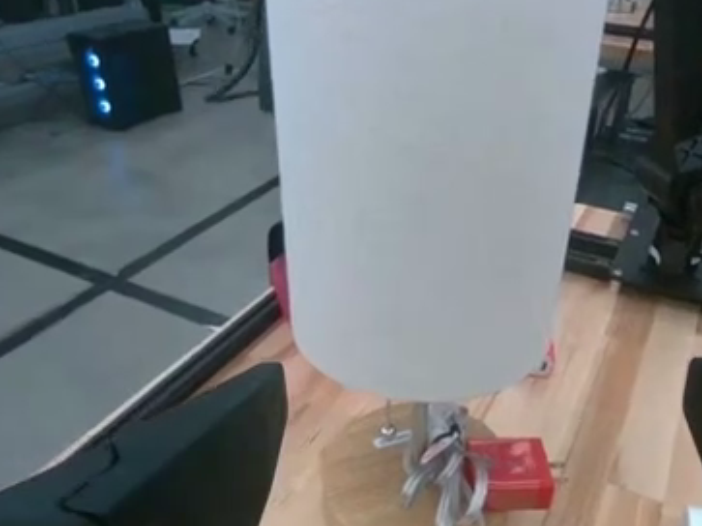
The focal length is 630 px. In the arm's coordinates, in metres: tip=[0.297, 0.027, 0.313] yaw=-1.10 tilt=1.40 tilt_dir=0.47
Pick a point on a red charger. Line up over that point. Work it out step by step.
Red charger: at (521, 474)
Spot straight below the gripper: below the picture
Error right in the picture ≈ 0.055 m
Error up in the picture ≈ 0.221 m
Picture right, in the arm's axes = (cos(yaw), sin(yaw)) = (cos(-1.10), sin(-1.10)) = (0.454, -0.891)
Picture up, in the arm's axes = (-sin(yaw), cos(yaw)) = (0.891, 0.454)
Move = error right * picture right + error up * picture up = 0.055 * (0.454, -0.891) + 0.221 * (0.891, 0.454) = (0.222, 0.051) m
Target = tip + move = (0.297, 0.027) + (0.222, 0.051) = (0.519, 0.078) m
Length of the move = sqrt(0.222^2 + 0.051^2) = 0.228 m
Already lined up (within 0.02 m)? 0.228 >= 0.02, so no
